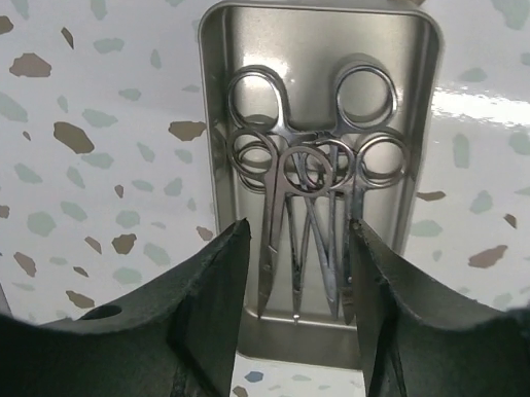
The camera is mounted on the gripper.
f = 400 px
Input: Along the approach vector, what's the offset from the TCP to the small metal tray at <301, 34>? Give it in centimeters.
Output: 7.0 cm in the pointing direction.
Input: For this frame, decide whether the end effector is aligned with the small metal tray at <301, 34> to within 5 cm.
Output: yes
